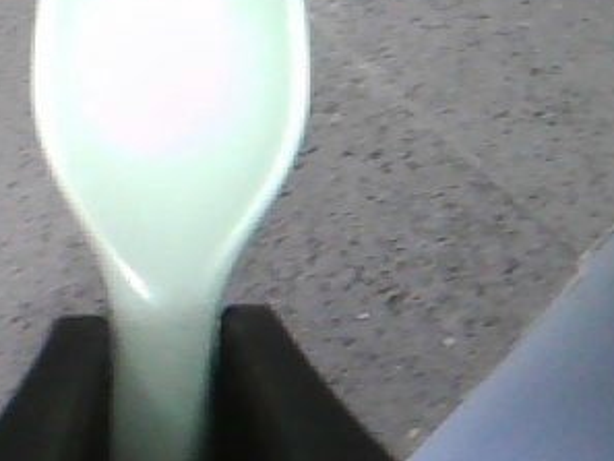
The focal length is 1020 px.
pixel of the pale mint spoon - <172, 67>
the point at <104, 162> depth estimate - 12 centimetres.
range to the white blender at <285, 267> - White blender not visible.
